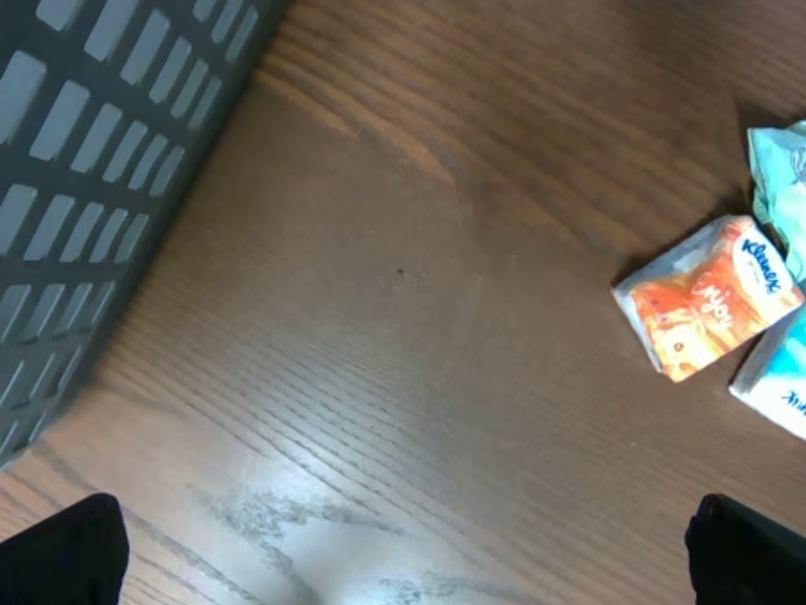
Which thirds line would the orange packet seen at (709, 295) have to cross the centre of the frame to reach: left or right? Left
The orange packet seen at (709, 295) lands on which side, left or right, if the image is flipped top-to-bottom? Right
